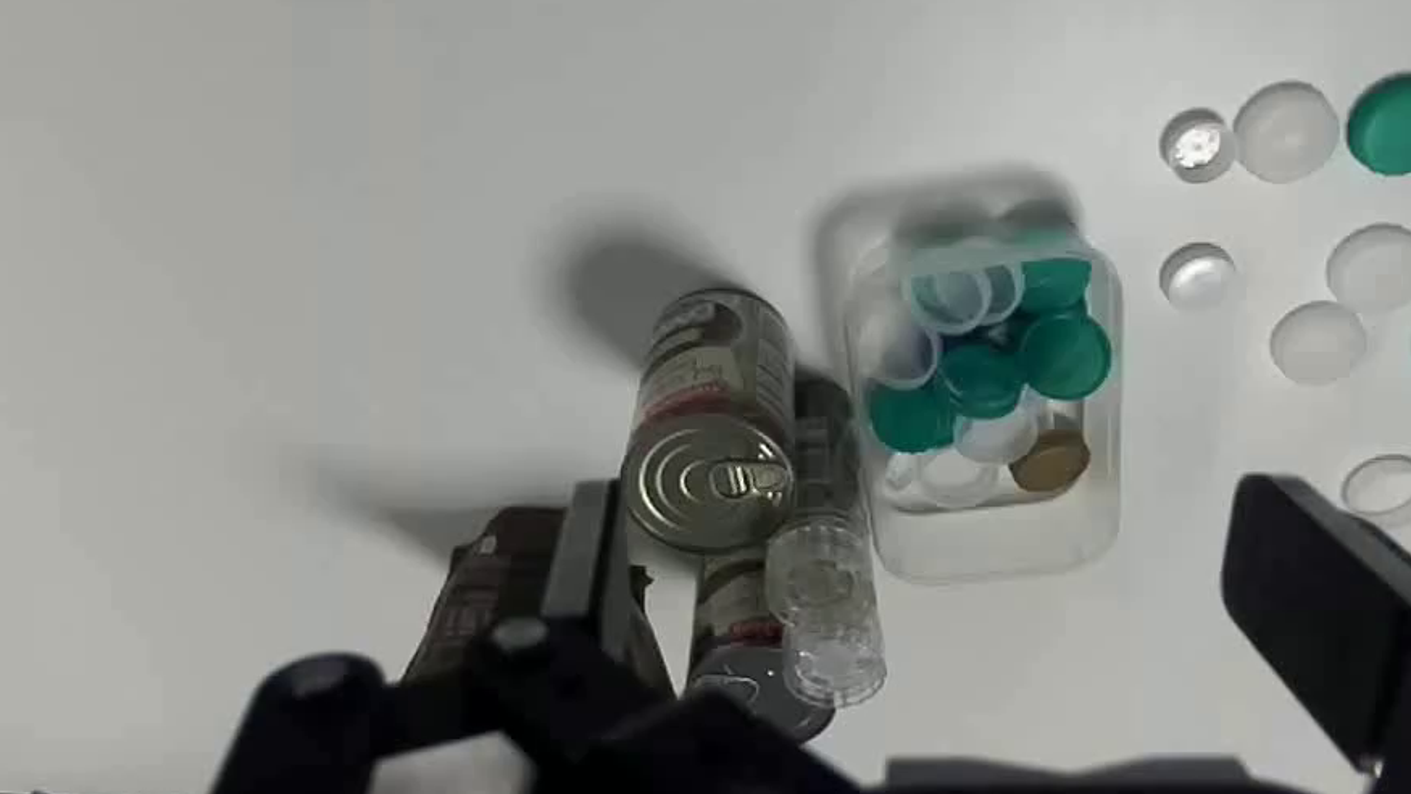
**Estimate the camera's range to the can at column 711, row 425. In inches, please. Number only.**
17.5

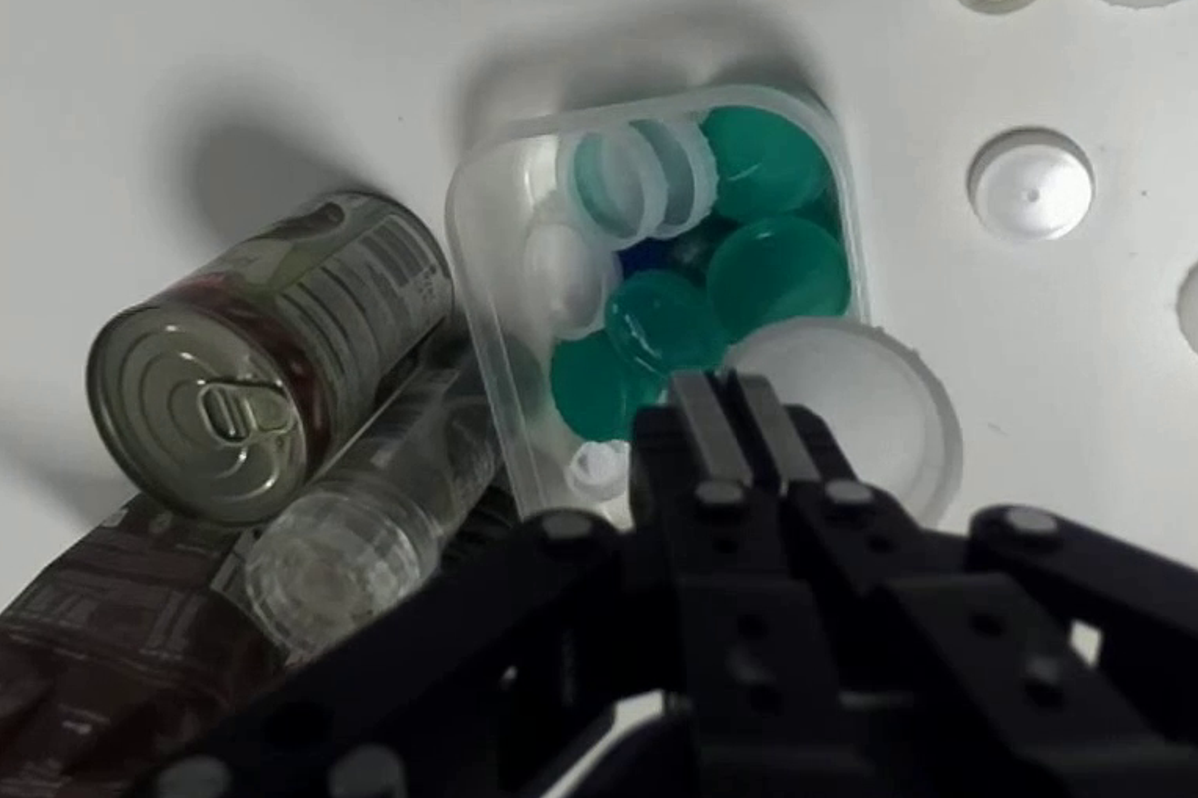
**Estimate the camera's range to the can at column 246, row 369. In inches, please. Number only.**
11.8

